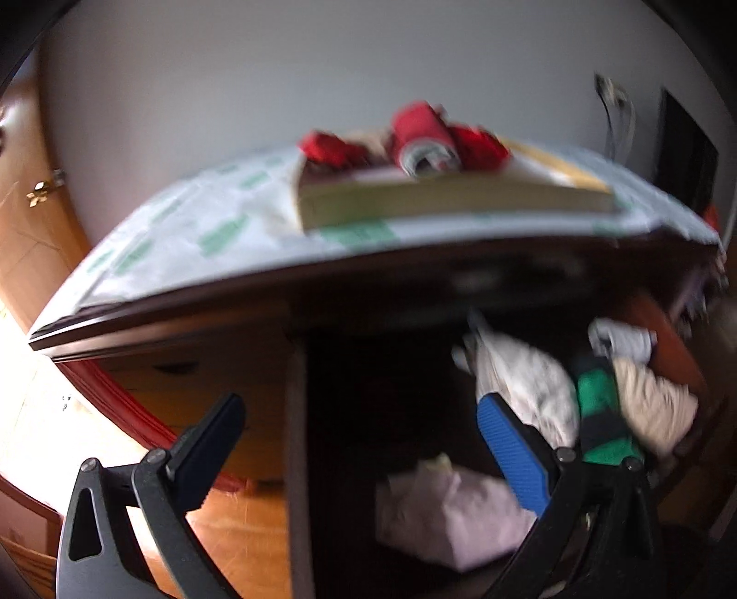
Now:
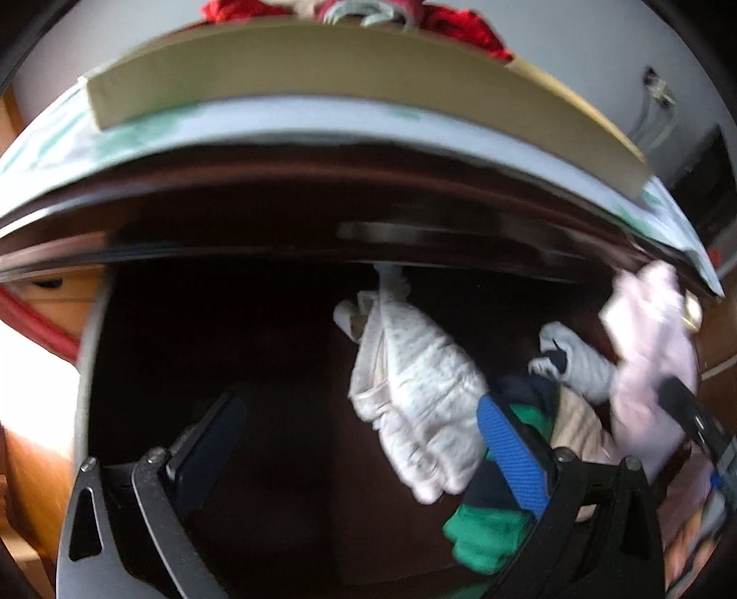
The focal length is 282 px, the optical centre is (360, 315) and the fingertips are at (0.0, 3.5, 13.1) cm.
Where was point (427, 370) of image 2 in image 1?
[524, 366]
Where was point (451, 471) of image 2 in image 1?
[560, 426]
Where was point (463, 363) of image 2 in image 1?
[545, 356]
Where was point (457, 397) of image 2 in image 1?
[548, 379]
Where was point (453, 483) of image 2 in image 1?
[564, 436]
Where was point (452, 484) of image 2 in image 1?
[563, 438]
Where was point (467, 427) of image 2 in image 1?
[562, 396]
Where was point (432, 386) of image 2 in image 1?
[531, 375]
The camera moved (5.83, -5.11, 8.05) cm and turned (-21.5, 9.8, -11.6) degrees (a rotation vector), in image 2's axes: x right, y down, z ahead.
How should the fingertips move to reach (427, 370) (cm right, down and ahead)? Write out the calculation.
Same point in image 1: (524, 366)
Lens distortion: too large to triangulate
Depth by eye ≈ 17.3 cm
Right of the camera ≈ 4.2 cm
Down from the camera ≈ 3.5 cm
Offset = (right, down, depth) - fingertips = (4.2, 3.5, 17.3) - (0.0, 3.5, 13.1) = (4.2, 0.0, 4.2) cm
Is that point where the fingertips would close? no
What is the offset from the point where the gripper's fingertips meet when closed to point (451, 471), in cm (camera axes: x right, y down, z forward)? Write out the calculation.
Same point in image 1: (560, 426)
Lens distortion: too large to triangulate
Depth by eye ≈ 15.1 cm
Right of the camera ≈ 5.7 cm
Down from the camera ≈ 9.8 cm
Offset = (right, down, depth) - fingertips = (5.7, 9.8, 15.1) - (0.0, 3.5, 13.1) = (5.7, 6.3, 2.0) cm
Is that point where the fingertips would close? no
